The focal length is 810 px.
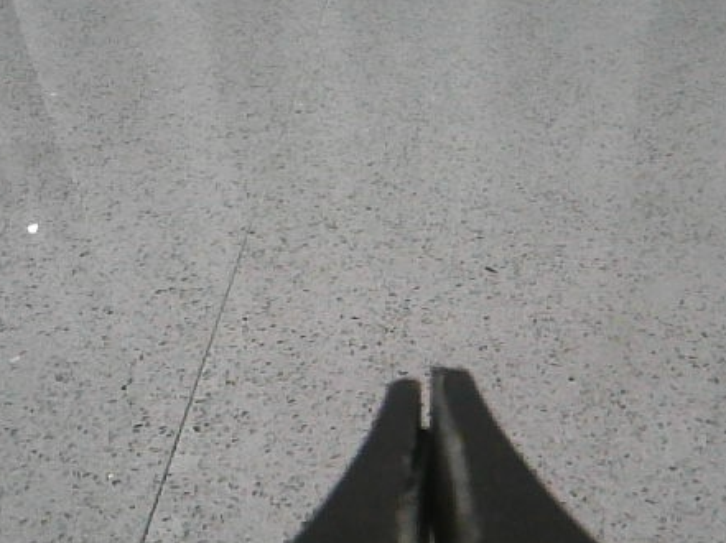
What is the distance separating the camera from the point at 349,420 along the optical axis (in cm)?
32.6

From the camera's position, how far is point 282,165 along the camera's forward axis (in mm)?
467

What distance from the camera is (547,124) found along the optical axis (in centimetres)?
49.2

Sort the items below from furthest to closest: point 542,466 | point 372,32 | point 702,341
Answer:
point 372,32, point 702,341, point 542,466

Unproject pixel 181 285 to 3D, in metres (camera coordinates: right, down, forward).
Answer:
(-0.085, 0.006, 0.391)

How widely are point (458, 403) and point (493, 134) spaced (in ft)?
1.318

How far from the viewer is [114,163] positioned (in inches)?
18.66

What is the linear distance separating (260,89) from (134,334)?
0.227 metres

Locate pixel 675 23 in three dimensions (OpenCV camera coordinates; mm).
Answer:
(239, -189, 599)

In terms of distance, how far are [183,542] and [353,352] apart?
0.101 m

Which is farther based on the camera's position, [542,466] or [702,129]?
[702,129]

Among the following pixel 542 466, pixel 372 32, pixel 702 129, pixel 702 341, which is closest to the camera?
pixel 542 466

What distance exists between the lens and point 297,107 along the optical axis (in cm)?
51.6

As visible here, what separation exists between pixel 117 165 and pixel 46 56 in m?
0.164

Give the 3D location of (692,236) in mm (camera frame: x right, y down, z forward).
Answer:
(168, -18, 404)

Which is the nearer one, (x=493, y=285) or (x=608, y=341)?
(x=608, y=341)

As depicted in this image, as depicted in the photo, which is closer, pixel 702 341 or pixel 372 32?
pixel 702 341

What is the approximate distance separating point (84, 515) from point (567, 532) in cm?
26.1

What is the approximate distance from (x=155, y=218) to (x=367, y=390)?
16.5cm

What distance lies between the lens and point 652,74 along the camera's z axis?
1.762 feet

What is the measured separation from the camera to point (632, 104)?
507 millimetres

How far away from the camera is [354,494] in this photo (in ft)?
0.276

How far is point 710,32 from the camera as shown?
1.918ft
